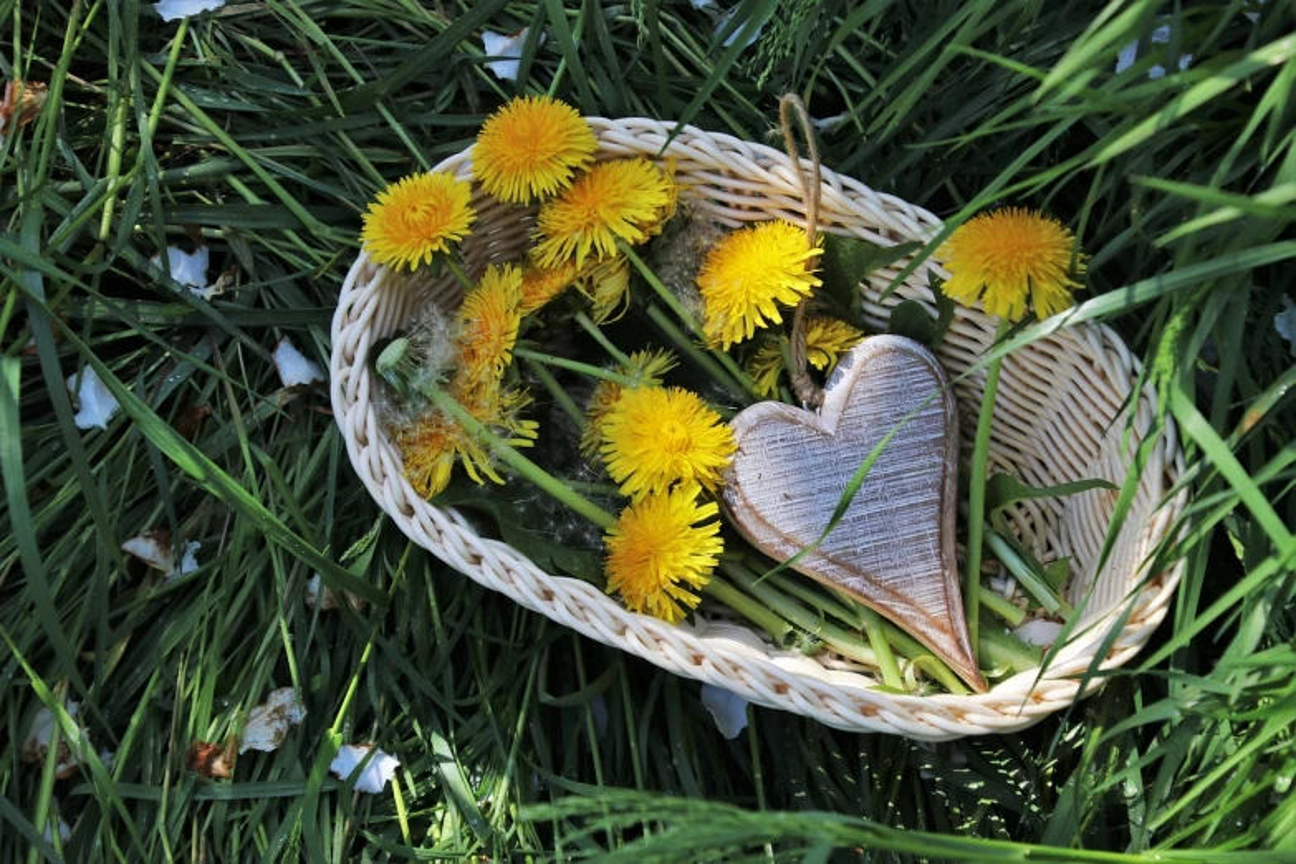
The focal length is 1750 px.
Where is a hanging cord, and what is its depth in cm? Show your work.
Location: (811, 239)
Edges: (792, 93), (808, 408)
Span in pixels = sqrt((808 - 792)^2 + (408 - 93)^2) = 315 px
True span ≈ 9.4 cm
Depth = focal length * true span / span in pixels = 1750 * 9.4 / 315 = 52.2 cm
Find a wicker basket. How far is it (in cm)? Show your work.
Location: (1027, 444)
Edges: (338, 325), (1172, 570)
Span in pixels = sqrt((1172 - 338)^2 + (570 - 325)^2) = 869 px
True span ≈ 25.5 cm
Depth = focal length * true span / span in pixels = 1750 * 25.5 / 869 = 51.4 cm
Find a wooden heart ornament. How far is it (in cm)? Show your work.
Location: (881, 508)
Edges: (828, 379), (980, 691)
Span in pixels = sqrt((980 - 828)^2 + (691 - 379)^2) = 347 px
True span ≈ 10.1 cm
Depth = focal length * true span / span in pixels = 1750 * 10.1 / 347 = 50.9 cm
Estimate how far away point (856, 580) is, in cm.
50.9
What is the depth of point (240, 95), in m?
0.58
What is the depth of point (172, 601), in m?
0.56
